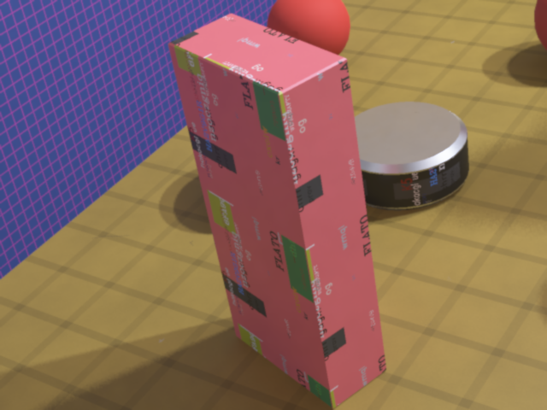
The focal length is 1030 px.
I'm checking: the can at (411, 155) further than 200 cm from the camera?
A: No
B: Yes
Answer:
A: No
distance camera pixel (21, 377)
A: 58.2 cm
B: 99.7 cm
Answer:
A: 58.2 cm
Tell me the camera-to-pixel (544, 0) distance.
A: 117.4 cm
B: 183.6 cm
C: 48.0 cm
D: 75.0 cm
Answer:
D: 75.0 cm
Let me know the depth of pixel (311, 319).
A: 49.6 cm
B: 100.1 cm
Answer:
A: 49.6 cm
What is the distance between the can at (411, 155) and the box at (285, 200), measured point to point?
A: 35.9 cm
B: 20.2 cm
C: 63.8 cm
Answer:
B: 20.2 cm
